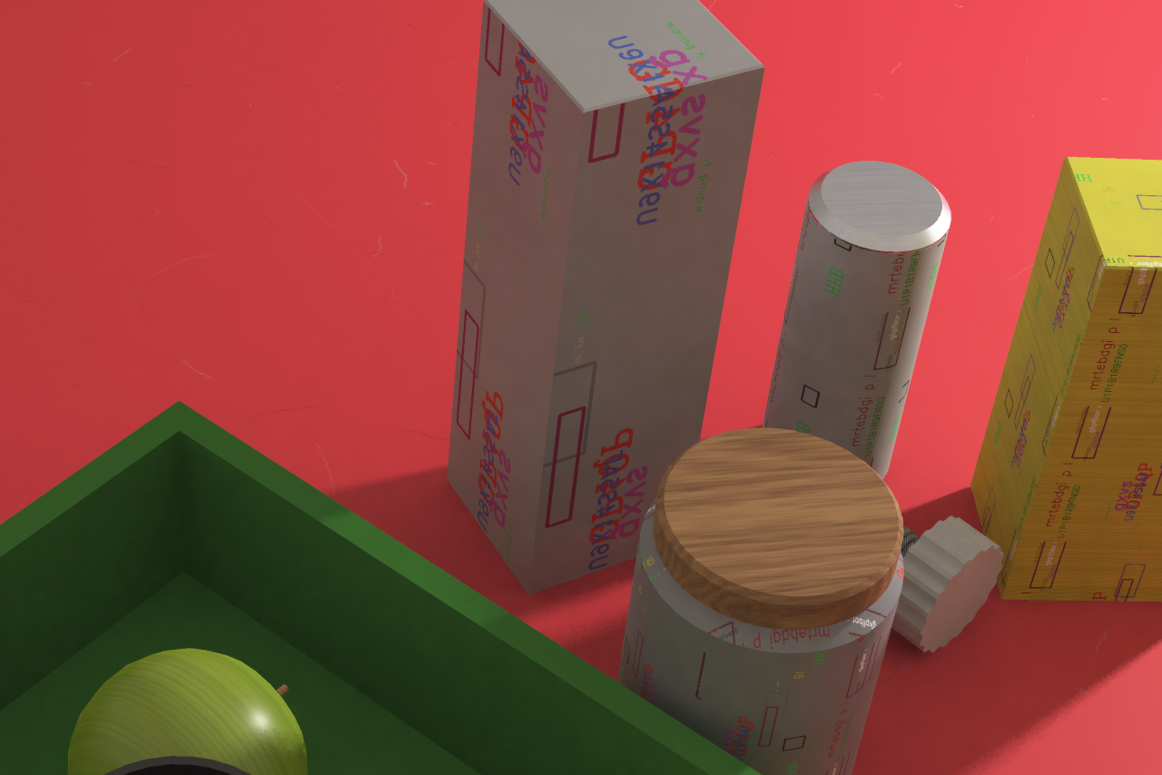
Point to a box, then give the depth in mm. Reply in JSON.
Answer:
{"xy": [593, 268], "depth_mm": 777}

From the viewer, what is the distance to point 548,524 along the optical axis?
2.805 ft

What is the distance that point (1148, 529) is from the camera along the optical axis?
87.6 centimetres

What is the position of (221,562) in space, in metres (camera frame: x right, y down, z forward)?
(-0.130, 0.063, 0.846)

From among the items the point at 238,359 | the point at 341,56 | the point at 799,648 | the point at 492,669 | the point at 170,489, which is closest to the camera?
the point at 799,648

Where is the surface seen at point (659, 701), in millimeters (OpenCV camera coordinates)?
(25, 102, 758)

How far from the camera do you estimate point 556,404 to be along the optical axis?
2.668 ft

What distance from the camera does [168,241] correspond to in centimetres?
101.1

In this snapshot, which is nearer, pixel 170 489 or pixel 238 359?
pixel 170 489

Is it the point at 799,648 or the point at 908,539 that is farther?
the point at 908,539

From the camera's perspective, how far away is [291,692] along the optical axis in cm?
82.8

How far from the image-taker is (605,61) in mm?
749

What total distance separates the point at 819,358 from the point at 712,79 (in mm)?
167

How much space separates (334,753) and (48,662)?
0.11 m

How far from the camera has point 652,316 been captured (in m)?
0.81

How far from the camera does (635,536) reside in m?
0.89

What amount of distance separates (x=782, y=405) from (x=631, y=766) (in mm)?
206

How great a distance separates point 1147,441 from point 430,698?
27.4 cm
